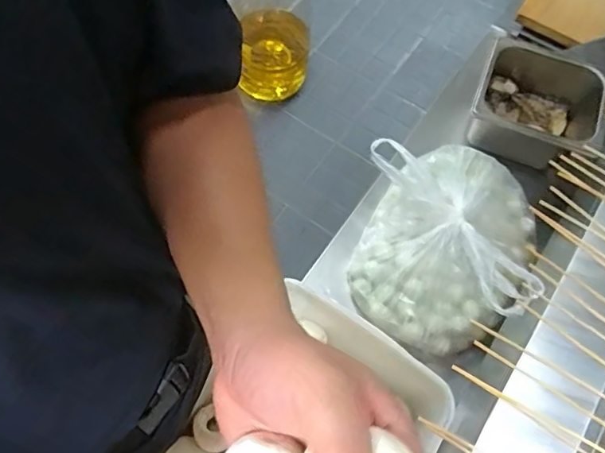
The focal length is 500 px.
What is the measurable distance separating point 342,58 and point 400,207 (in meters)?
1.32

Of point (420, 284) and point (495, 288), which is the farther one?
point (420, 284)

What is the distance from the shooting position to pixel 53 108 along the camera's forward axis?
307mm

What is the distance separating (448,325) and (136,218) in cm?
42.8

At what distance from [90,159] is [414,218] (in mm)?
429

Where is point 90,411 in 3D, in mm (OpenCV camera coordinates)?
(-138, 121, 315)

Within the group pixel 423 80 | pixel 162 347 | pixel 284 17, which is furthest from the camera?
pixel 423 80

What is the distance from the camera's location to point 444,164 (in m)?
0.70

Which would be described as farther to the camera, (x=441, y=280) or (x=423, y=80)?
(x=423, y=80)

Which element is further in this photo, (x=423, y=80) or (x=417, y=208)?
(x=423, y=80)

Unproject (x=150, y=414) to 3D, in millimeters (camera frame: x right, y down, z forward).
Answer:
(-112, 138, 358)

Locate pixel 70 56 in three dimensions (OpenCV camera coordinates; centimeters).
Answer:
(-14.4, -10.6, 30.0)

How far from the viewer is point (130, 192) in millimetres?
333

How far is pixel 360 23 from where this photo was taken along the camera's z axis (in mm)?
1918

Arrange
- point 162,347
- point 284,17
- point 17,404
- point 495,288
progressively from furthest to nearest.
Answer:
point 284,17, point 495,288, point 162,347, point 17,404

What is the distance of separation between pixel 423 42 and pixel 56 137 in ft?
5.84

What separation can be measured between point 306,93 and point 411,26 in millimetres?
521

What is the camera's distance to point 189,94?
0.33 metres

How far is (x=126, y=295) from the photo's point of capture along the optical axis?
1.016ft

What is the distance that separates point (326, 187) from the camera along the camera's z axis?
5.418 ft

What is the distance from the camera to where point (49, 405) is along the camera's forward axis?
0.29 metres

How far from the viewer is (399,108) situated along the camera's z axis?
1.71m

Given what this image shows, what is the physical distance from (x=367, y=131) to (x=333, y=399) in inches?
59.97
